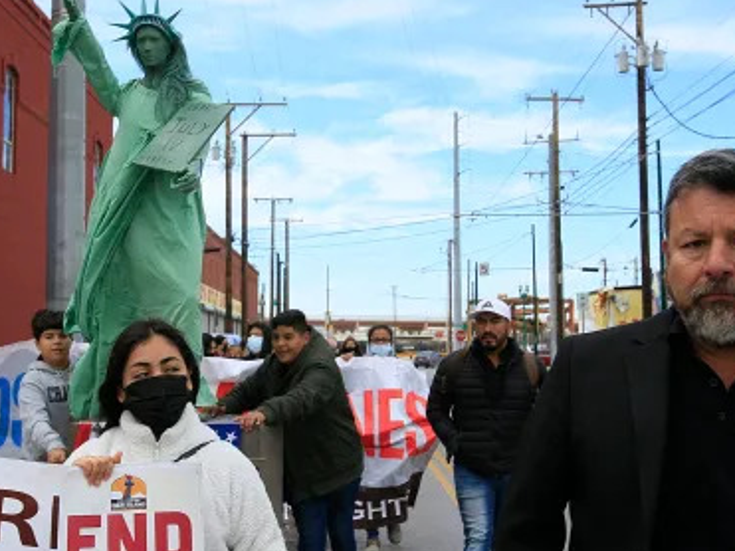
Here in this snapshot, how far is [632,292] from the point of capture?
45.4m

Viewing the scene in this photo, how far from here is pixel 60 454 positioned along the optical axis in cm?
453

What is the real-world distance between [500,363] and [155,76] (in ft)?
8.47

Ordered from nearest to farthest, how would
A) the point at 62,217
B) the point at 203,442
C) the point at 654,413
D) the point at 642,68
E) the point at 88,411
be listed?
the point at 654,413 < the point at 203,442 < the point at 88,411 < the point at 62,217 < the point at 642,68

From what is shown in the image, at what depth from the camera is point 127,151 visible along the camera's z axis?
17.4ft

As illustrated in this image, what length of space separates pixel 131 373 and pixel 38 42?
21.2 metres

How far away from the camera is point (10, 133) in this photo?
21.0m

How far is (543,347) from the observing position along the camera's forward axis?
71530mm

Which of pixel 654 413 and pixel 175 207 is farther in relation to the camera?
pixel 175 207

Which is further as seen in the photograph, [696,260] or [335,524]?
[335,524]

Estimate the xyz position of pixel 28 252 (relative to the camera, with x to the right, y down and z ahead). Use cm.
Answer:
(-760, -51, 2225)

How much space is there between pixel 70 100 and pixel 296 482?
11.3 ft

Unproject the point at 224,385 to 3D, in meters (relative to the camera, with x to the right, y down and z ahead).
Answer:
(-1.21, 0.93, 8.47)

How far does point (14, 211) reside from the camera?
69.5ft

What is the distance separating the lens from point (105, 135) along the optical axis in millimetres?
28041

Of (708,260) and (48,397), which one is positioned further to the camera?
(48,397)

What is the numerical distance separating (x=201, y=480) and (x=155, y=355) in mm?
443

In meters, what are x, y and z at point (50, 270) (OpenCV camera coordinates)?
(-2.35, -0.04, 7.37)

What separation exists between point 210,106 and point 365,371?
3545 millimetres

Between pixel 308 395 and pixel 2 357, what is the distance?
2262 millimetres

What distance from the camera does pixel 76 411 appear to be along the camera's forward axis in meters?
5.18

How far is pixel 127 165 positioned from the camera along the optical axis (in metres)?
5.19

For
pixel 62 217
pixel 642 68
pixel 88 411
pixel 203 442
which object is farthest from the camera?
pixel 642 68
